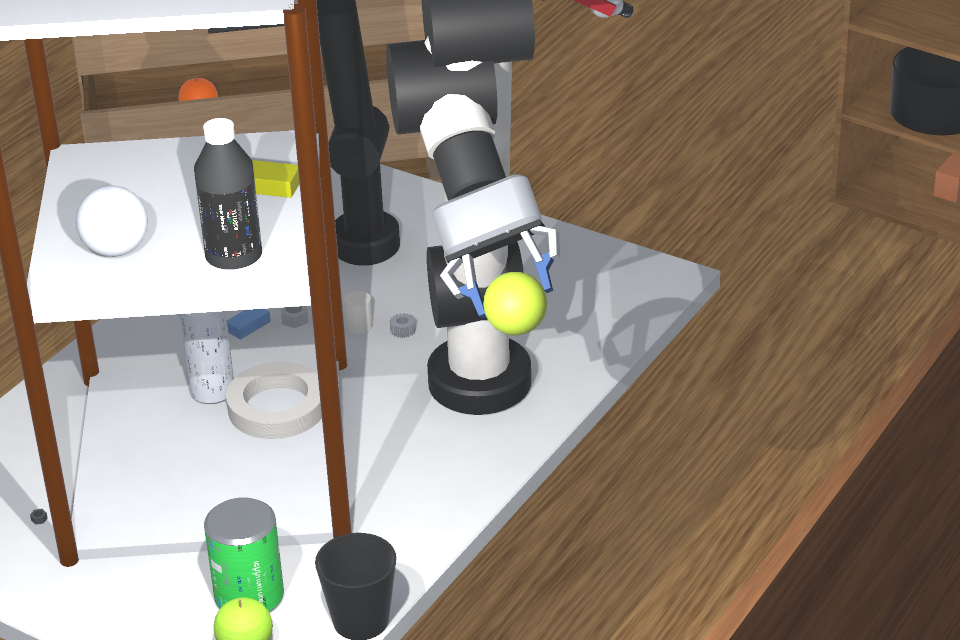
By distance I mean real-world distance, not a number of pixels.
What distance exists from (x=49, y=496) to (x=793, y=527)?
781mm

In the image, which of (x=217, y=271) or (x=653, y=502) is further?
(x=653, y=502)

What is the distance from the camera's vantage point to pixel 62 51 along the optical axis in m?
4.55

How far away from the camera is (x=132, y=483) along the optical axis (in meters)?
2.43

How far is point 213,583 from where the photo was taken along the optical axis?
2265mm

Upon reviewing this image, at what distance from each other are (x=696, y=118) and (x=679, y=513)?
1.18 meters

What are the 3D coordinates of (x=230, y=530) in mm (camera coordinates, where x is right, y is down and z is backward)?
(-256, 216, -2218)

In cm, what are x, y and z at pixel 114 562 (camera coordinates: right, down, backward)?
(-39.7, 26.3, -234.8)

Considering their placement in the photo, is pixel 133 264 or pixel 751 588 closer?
pixel 751 588

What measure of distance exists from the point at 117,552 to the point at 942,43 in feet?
6.36

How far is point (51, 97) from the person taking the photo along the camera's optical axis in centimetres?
237.5

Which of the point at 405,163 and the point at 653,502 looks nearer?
the point at 653,502

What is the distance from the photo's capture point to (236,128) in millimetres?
3467

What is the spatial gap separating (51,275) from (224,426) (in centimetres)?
37.4

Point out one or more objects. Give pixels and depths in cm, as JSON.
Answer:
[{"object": "block", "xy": [275, 178], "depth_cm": 230.7}, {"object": "can", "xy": [244, 552], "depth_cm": 221.2}]

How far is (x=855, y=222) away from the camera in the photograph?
393.3cm

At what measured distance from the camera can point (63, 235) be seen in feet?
7.44

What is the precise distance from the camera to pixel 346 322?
105.26 inches
